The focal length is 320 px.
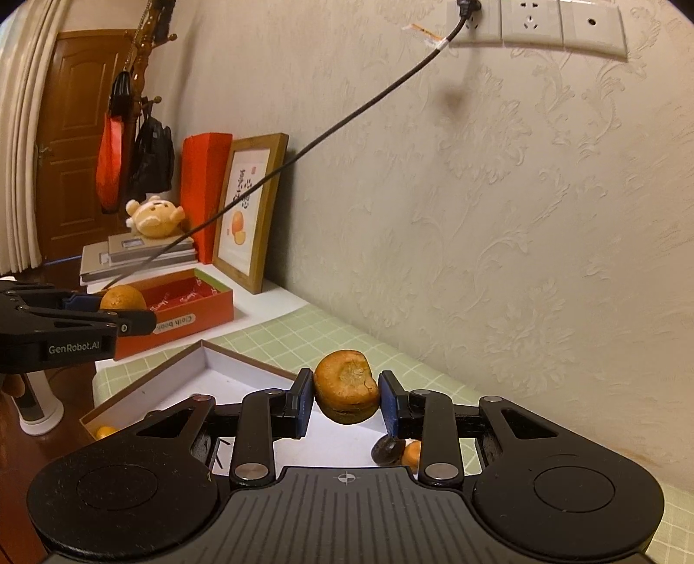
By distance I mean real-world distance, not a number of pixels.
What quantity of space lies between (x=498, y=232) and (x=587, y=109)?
0.210m

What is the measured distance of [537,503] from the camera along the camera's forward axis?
0.140ft

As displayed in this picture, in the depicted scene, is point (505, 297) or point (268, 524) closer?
point (268, 524)

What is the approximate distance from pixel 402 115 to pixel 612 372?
0.475 metres

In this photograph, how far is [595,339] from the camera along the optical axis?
1.032ft

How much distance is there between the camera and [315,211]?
2.059ft

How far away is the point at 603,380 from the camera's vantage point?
310mm

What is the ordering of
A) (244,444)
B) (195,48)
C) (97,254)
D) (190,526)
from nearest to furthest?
(190,526), (244,444), (97,254), (195,48)

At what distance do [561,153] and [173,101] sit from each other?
64.64 inches

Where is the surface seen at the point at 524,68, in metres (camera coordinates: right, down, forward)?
(0.228, -0.297, 0.290)

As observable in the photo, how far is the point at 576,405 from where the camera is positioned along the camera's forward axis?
0.341 metres

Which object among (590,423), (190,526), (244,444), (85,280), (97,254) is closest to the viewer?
(190,526)

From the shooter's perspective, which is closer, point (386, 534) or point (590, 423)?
point (386, 534)

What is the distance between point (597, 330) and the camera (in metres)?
0.311

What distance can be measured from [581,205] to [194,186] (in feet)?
2.949

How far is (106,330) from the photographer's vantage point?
14.1 cm

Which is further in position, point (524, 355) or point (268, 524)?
point (524, 355)

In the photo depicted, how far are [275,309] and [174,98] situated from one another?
4.443 ft

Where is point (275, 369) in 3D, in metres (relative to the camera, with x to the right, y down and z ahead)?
(-0.085, 0.084, 0.378)

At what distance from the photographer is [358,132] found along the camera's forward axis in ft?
1.669

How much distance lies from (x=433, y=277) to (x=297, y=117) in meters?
0.445

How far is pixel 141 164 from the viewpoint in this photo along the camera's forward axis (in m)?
1.005

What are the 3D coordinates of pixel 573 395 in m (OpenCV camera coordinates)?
(0.304, 0.128, 0.343)
